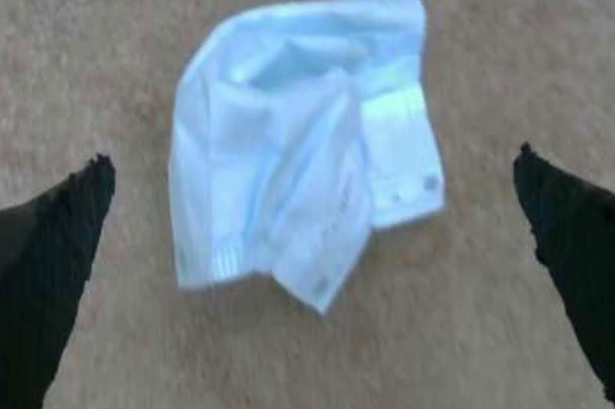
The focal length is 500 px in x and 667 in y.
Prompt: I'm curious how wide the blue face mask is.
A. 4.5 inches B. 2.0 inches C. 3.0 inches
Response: A

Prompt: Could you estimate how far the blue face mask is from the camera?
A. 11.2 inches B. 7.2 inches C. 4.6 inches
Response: B

